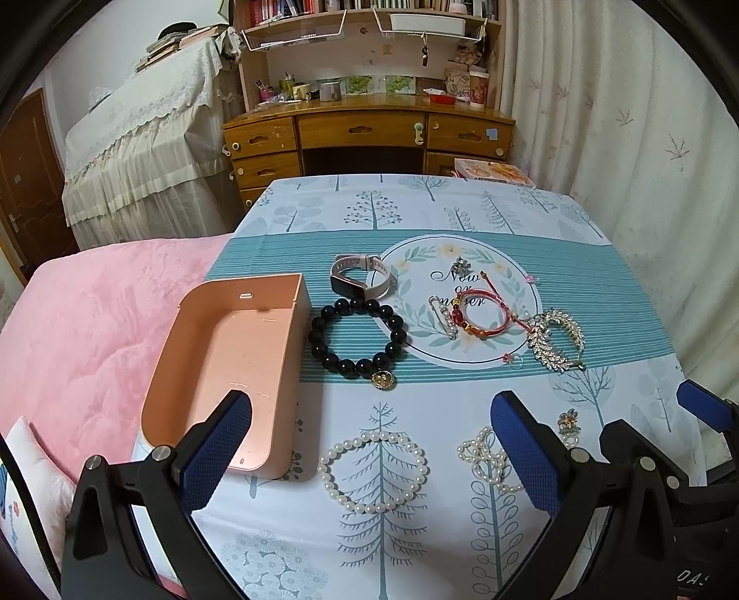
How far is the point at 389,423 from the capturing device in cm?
21.3

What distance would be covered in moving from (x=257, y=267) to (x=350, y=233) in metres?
0.13

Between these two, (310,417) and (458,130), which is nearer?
(310,417)

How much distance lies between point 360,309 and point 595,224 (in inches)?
19.77

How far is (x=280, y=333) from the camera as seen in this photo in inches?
10.56

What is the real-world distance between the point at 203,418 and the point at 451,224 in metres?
0.39

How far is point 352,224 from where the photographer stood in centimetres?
39.5

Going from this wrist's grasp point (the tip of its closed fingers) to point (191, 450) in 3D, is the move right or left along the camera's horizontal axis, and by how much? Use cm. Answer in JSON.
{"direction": "left", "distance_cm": 5.3}

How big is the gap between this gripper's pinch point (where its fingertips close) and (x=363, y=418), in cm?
9.9

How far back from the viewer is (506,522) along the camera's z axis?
15.0 cm

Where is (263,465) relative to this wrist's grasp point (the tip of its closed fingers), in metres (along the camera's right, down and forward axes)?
(-0.066, 0.061, 0.022)

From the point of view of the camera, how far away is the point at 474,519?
15.7 centimetres

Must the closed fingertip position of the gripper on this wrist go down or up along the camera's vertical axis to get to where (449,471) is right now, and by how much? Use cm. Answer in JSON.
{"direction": "down", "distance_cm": 8.4}

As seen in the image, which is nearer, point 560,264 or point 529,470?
point 529,470

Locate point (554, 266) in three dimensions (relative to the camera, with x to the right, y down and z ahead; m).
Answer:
(0.257, -0.065, 0.328)

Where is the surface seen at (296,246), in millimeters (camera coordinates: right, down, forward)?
(-96, -90, 368)

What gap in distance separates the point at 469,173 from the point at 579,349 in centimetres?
70.4

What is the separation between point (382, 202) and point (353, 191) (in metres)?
0.07

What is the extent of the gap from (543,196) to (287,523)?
652 mm

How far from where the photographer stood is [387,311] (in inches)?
10.73

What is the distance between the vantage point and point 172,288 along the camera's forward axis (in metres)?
0.51

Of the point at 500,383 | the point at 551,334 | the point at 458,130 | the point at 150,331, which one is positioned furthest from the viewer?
the point at 458,130

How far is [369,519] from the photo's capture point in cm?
16.4

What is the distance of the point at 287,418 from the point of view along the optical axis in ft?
0.65

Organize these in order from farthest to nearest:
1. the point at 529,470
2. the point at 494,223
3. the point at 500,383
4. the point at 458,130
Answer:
the point at 458,130
the point at 494,223
the point at 500,383
the point at 529,470

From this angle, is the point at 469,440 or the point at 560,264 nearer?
the point at 469,440

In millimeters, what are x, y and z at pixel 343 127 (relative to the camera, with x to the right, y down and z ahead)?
(-91, -701, 905)
